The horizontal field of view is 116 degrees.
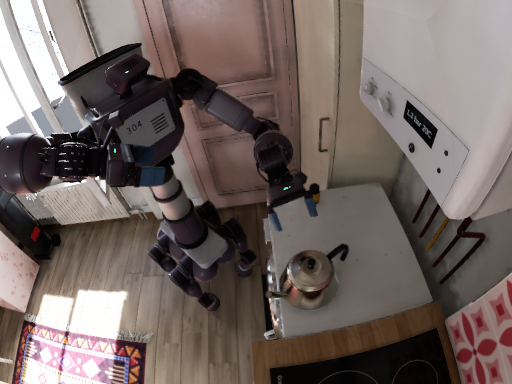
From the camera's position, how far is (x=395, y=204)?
1.198 m

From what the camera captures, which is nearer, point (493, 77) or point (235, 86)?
point (493, 77)

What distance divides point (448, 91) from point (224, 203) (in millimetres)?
2010

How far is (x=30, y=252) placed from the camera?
6.908ft

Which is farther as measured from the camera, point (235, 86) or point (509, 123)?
point (235, 86)

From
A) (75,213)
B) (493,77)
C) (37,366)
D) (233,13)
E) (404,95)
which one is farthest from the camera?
(75,213)

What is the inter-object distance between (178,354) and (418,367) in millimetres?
1444

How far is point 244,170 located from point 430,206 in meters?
1.356

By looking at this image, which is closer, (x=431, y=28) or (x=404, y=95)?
(x=431, y=28)

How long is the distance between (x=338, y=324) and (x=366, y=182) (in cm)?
72.4

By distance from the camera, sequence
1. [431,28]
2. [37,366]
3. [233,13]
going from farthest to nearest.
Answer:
[37,366], [233,13], [431,28]

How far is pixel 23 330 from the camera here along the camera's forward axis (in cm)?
142.8

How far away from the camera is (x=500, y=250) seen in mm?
480

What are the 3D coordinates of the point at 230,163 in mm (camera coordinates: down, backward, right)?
(-214, -1875, -191)

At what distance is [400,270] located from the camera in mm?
768

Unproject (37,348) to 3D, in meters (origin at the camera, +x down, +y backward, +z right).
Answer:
(1.393, -1.323, -1.945)

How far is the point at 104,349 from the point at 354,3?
2.412 metres

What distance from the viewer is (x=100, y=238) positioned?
84.75 inches

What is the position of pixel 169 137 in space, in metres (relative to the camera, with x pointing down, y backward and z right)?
(-0.196, -0.857, -0.311)

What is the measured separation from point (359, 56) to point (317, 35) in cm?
22.3

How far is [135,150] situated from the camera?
0.514 meters

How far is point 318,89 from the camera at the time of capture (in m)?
1.015

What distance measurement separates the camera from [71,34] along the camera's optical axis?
1.037m
